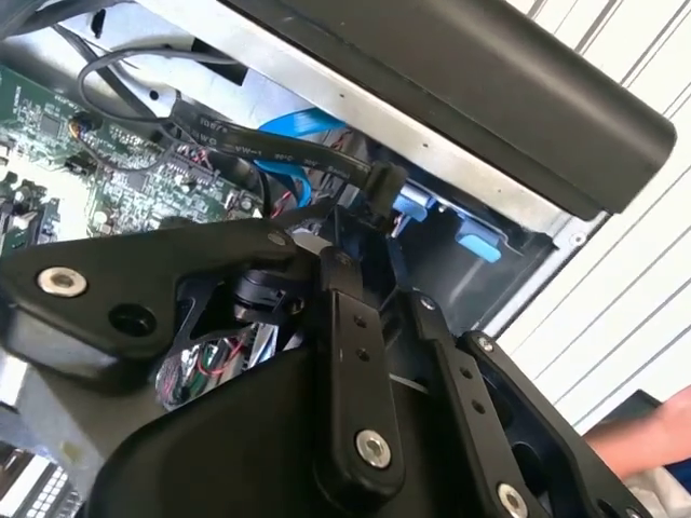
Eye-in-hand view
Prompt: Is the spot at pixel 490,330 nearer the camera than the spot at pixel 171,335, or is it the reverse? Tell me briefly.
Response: That's the spot at pixel 171,335.

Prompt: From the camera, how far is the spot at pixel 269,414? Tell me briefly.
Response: Roughly 73 mm.

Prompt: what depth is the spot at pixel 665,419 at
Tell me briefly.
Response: Roughly 553 mm from the viewpoint.

